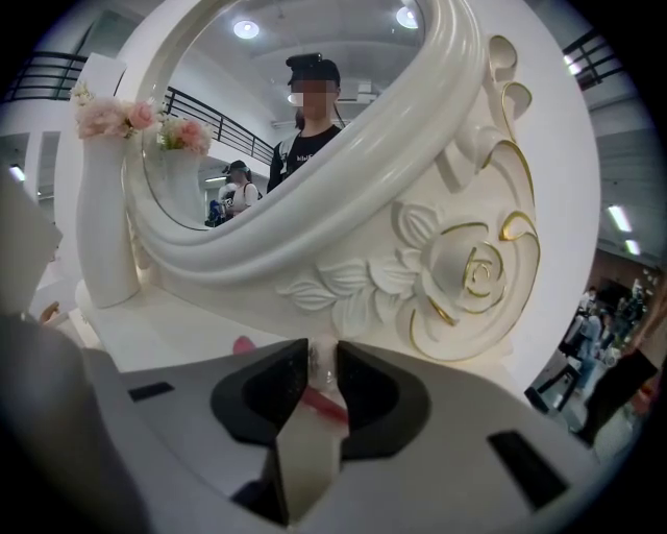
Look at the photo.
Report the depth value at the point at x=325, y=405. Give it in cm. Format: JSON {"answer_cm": 8.5}
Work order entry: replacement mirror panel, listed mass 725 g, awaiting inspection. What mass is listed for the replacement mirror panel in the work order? The listed mass is 725 g.
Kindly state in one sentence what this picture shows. The picture shows a wide-angle view of a gripper in front of an ornate white mirror, with a vase of flowers beside it.
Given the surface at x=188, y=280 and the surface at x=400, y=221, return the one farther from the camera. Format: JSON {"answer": "surface at x=188, y=280"}
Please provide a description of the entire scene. A gripper with black jaws is positioned in front of a white vanity with a mirror, whose frame is decorated with sculpted flowers and leaves with gold edging. A white vase of pale pink flowers stands to the left, and the mirror reflects a person in dark clothing and headgear. A large indoor space with railings, ceiling lights and other people is visible in the background.
